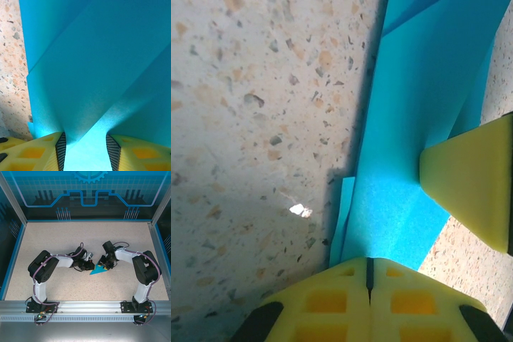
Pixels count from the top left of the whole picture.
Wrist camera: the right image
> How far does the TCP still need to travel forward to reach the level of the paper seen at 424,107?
3.7 centimetres
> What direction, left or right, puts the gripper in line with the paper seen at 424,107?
right
